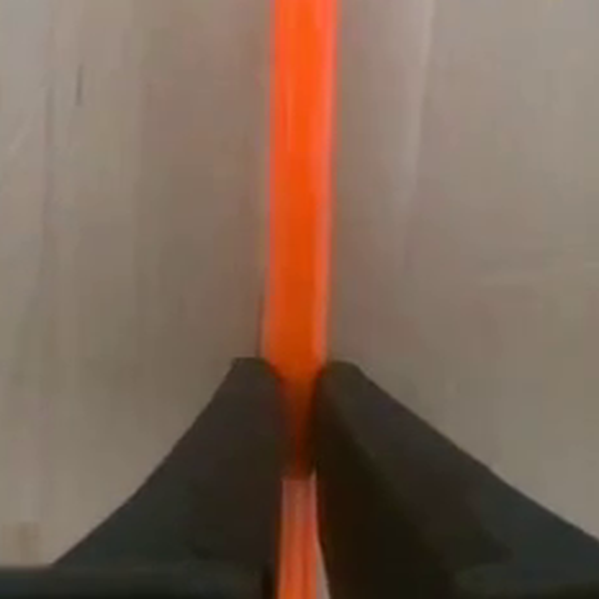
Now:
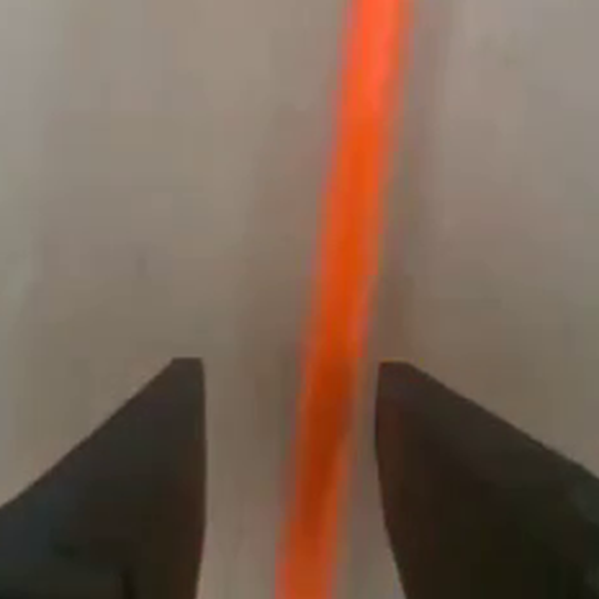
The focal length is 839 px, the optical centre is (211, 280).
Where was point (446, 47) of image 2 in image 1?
out of view
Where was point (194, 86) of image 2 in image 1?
out of view
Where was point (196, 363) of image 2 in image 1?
moved
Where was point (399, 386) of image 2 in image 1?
on the gripper
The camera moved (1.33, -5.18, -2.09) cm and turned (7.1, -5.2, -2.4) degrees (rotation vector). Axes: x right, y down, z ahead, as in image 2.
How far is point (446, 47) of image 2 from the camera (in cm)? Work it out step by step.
Match in image 1: out of view, so can't triangulate
Estimated depth ≈ 11.4 cm
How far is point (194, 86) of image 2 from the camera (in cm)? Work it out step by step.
Match in image 1: out of view, so can't triangulate
Estimated depth ≈ 11.8 cm
